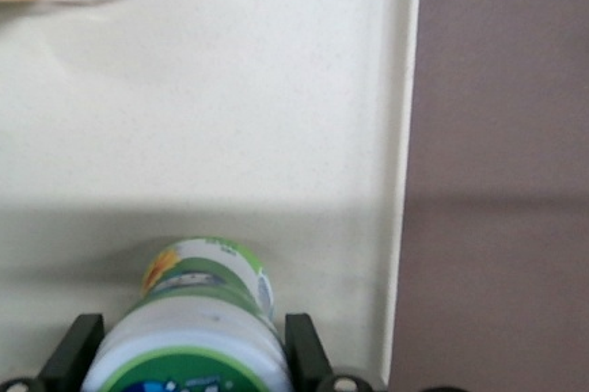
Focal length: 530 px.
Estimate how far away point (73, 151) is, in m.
0.206
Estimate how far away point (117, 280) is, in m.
0.209
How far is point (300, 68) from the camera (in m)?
0.203
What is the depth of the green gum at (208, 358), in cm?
12.8
